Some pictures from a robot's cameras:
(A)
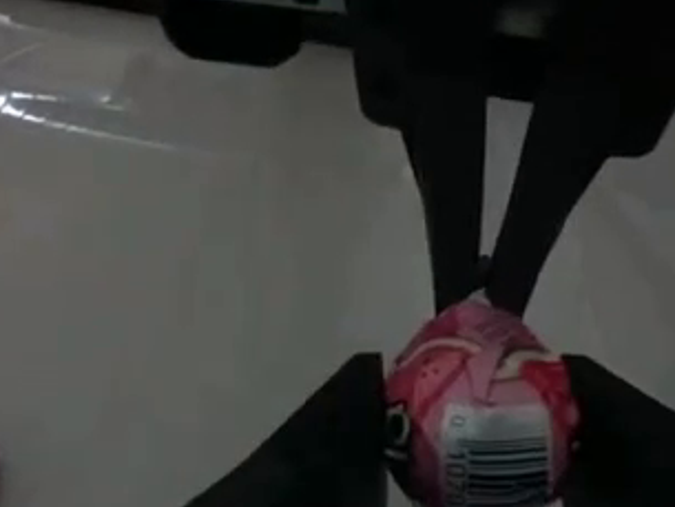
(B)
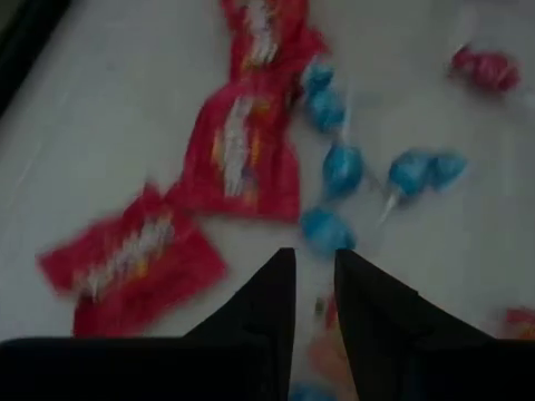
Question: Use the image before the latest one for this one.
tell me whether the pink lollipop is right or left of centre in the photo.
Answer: Right.

